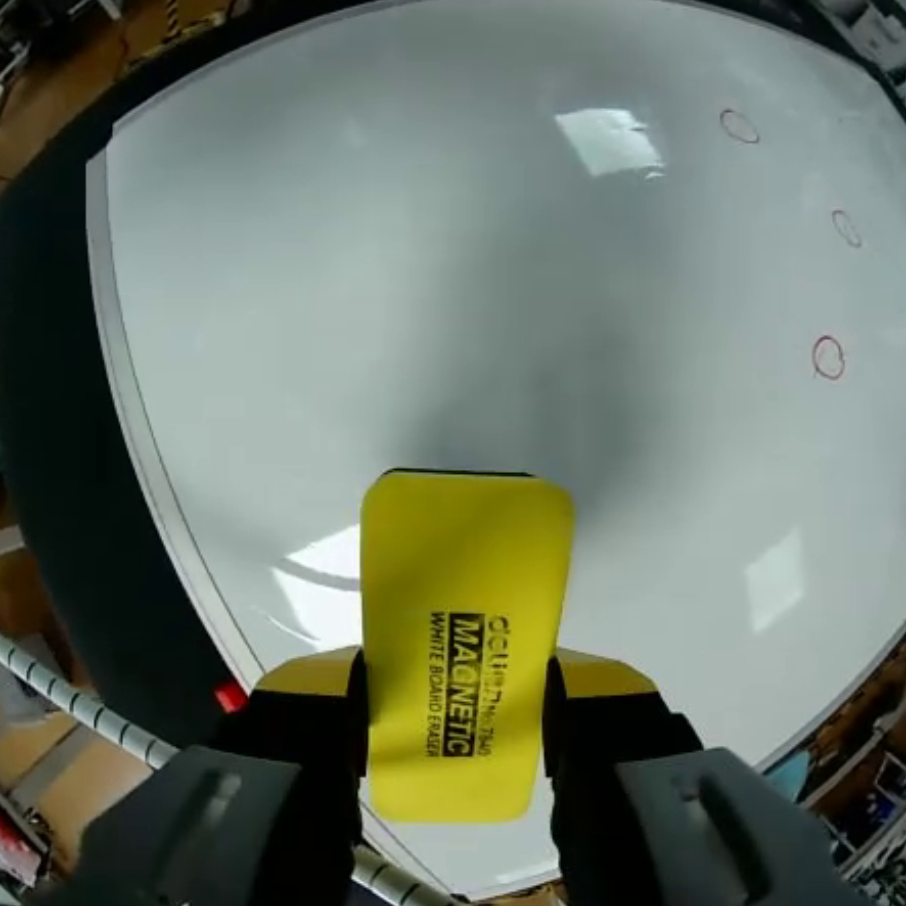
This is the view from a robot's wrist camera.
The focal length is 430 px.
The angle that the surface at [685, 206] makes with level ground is 0°.
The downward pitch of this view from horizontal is 86°.
